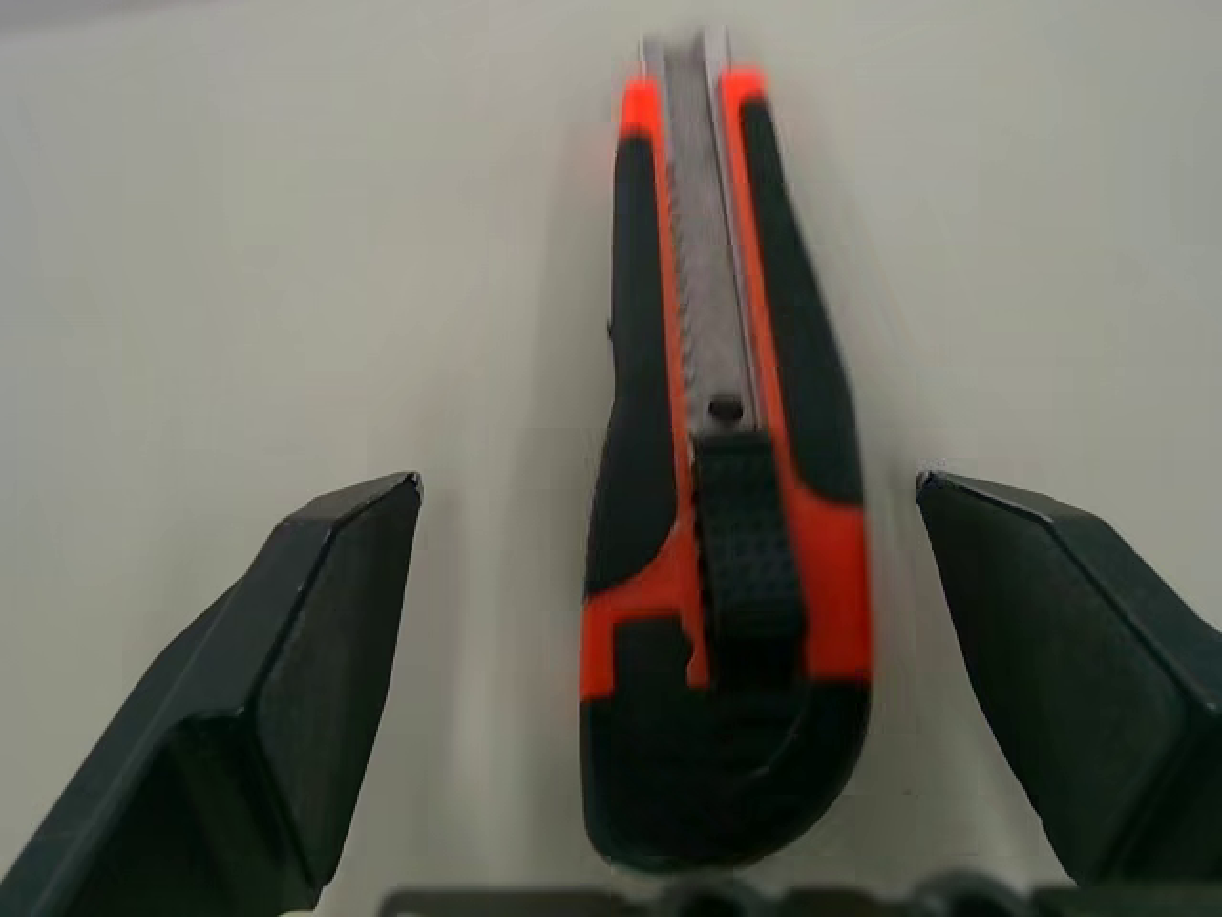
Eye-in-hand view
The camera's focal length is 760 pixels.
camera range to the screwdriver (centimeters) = 9.1
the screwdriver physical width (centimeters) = 3.4
